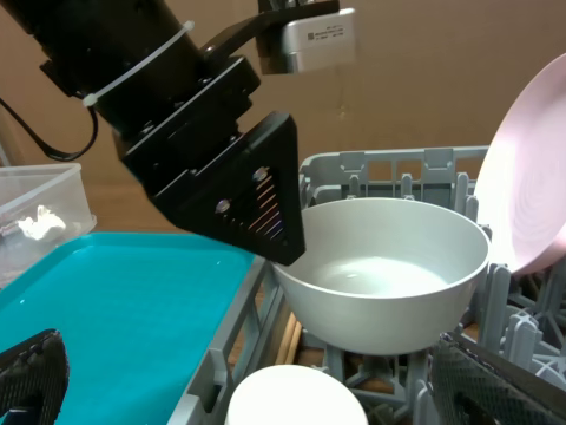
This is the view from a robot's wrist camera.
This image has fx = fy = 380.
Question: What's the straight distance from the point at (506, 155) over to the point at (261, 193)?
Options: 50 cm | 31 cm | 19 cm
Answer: 31 cm

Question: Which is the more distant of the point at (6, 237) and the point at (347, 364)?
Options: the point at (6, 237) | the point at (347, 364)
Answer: the point at (6, 237)

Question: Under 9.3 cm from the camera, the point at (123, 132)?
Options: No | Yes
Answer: No

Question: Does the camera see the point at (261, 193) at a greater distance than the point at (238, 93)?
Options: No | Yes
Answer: Yes

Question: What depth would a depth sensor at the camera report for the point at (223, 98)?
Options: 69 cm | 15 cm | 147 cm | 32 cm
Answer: 15 cm

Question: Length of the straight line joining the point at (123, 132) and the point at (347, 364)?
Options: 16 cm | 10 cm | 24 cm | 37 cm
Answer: 24 cm

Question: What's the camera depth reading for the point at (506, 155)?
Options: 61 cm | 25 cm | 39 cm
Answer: 39 cm

